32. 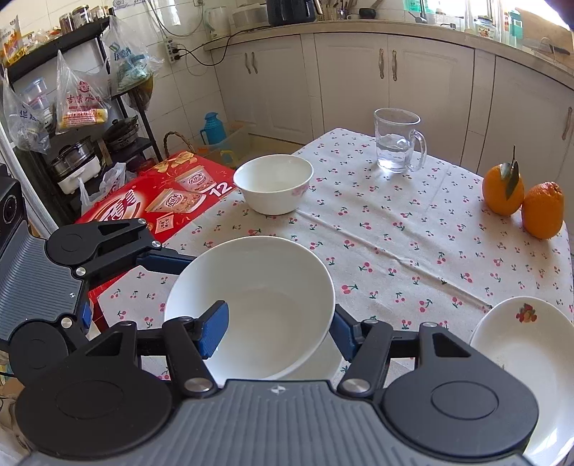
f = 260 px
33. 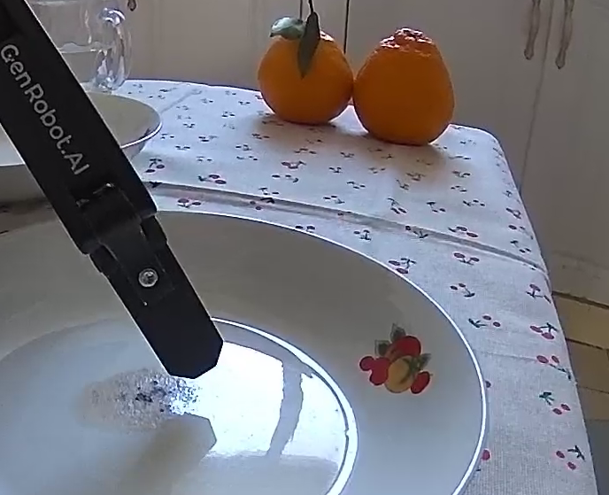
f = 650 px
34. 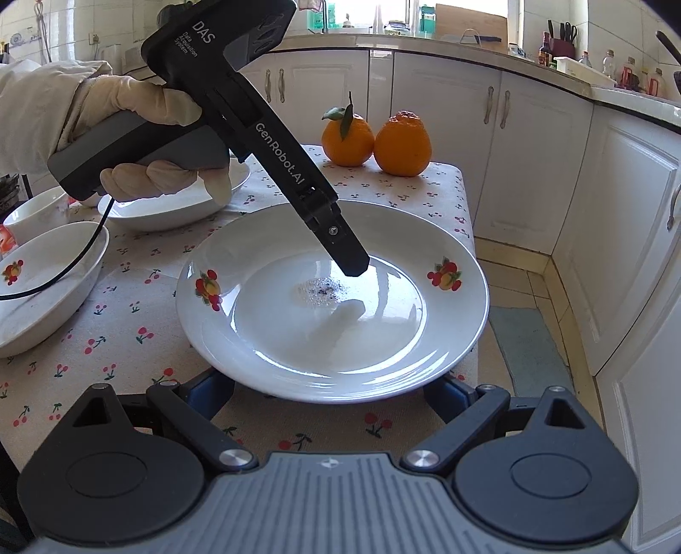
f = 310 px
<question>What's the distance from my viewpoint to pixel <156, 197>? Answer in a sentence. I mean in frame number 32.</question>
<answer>The depth is 54.1 cm.</answer>
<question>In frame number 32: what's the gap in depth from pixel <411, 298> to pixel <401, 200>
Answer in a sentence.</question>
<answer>I'd say 11.7 cm.</answer>
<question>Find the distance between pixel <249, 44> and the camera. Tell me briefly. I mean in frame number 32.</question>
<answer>124.7 cm, roughly.</answer>
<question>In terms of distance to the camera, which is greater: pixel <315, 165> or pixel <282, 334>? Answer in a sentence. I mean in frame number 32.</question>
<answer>That would be pixel <315, 165>.</answer>
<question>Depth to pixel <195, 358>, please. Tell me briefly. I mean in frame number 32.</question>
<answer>Approximately 7.0 cm.</answer>
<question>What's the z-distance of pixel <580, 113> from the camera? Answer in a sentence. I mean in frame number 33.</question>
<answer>It's roughly 121.2 cm from the lens.</answer>
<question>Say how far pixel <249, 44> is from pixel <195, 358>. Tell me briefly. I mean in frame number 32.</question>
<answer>Best guess: 170.8 cm.</answer>
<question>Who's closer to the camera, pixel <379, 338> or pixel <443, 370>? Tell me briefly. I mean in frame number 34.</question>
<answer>Looks like pixel <443, 370>.</answer>
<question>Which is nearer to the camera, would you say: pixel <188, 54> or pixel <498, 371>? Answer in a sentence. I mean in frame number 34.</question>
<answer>It looks like pixel <188, 54> is nearer.</answer>
